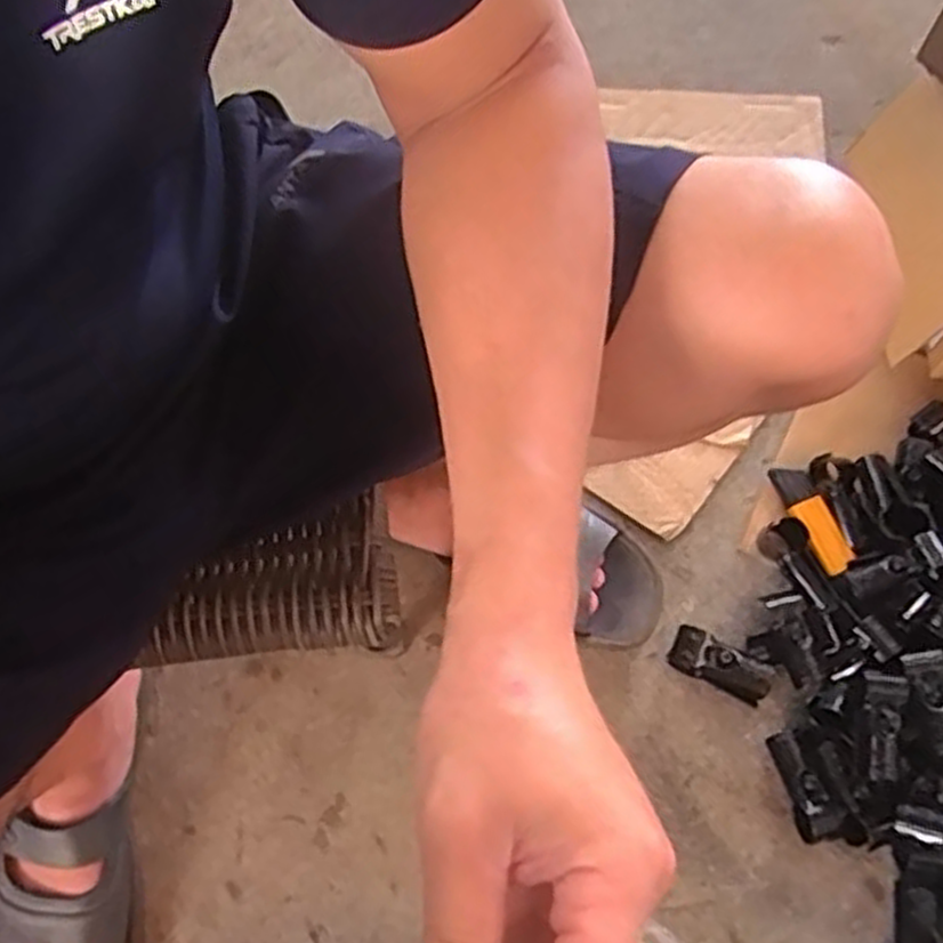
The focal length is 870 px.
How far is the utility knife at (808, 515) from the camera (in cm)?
74.7
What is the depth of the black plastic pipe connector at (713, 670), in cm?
70.3
